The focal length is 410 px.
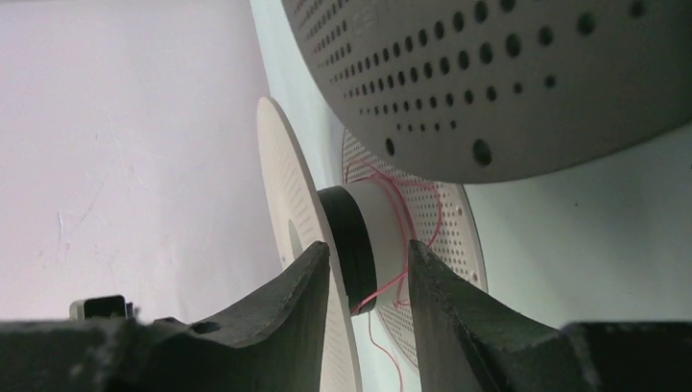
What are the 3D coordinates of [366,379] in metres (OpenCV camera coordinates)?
(0.022, 0.199, 0.445)

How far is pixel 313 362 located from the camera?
0.320 ft

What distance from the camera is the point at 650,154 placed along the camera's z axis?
0.312ft

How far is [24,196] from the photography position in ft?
2.001

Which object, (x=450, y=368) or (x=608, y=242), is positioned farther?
(x=608, y=242)

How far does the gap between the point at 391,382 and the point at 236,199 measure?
42.7 centimetres

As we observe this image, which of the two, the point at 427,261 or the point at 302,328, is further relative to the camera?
the point at 427,261

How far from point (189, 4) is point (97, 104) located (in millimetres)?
210

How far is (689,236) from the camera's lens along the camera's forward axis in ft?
0.297

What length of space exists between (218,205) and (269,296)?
2.022 ft

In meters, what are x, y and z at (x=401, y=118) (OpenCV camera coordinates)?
(0.009, -0.013, 0.068)

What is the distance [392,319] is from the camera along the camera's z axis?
1.022 ft

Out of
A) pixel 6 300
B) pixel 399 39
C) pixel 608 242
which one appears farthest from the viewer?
pixel 6 300

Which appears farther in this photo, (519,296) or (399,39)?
(519,296)

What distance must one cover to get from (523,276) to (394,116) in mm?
108

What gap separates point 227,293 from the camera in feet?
2.245

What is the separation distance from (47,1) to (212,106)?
10.27 inches

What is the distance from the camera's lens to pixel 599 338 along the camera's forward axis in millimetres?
32

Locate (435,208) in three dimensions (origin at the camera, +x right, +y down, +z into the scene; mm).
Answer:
(44, 6, 203)

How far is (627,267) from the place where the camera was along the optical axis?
108 mm

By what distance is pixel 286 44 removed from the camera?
456mm

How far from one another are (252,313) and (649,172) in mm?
98

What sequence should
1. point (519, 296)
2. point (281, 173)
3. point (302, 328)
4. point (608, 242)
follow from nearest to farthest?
point (302, 328) → point (608, 242) → point (519, 296) → point (281, 173)
